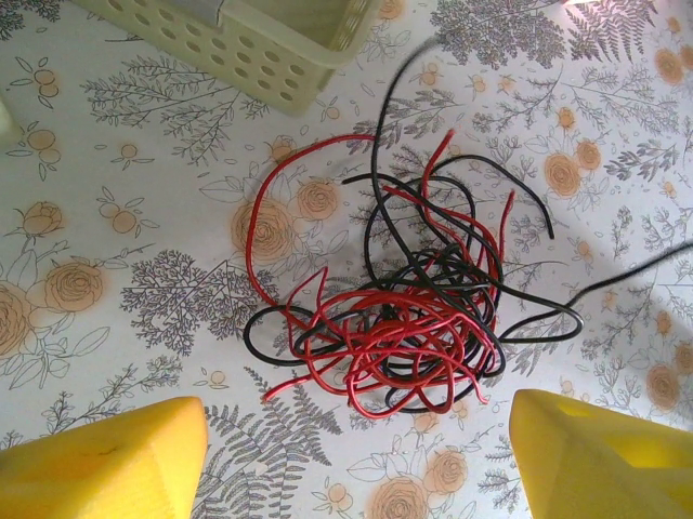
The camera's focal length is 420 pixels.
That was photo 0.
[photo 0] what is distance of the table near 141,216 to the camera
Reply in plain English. 0.239m from the camera.
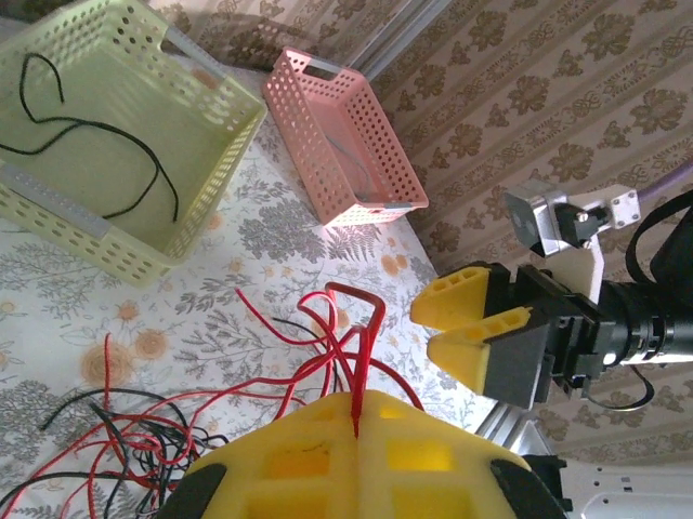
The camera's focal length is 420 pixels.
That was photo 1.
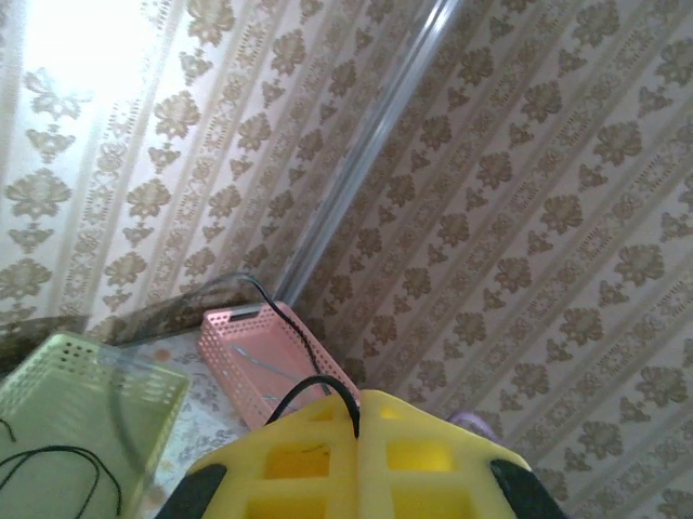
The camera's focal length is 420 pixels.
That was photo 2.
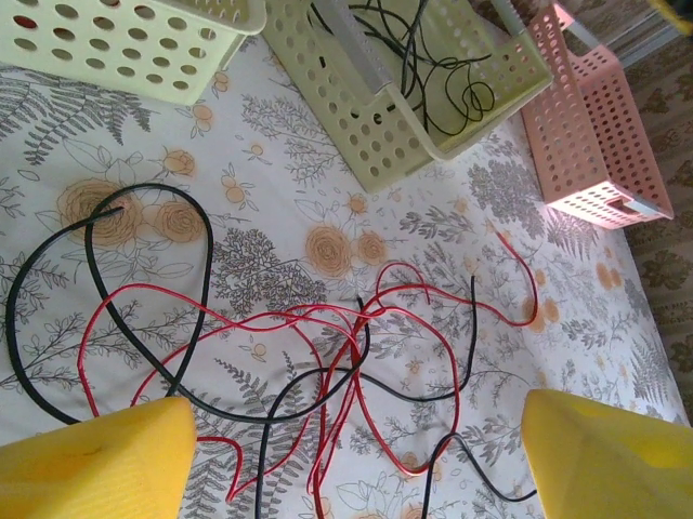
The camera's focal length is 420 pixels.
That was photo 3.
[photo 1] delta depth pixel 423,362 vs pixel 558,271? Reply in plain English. Depth difference is 0.392m.
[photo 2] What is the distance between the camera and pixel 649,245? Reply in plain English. I'd say 0.648m.
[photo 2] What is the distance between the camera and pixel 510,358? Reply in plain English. The camera is 0.782m from pixel 510,358.
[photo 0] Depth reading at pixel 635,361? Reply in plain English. It's 0.352m away.
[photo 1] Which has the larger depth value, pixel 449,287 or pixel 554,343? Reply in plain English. Pixel 449,287 is farther.
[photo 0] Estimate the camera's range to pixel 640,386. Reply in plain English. 0.349m, roughly.
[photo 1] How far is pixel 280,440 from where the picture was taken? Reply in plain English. 0.072m, roughly.
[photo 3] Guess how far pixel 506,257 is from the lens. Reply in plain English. Roughly 0.451m.
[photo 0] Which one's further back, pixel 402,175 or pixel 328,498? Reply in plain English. Pixel 402,175 is further.
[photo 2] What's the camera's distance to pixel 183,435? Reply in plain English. 0.670m, roughly.
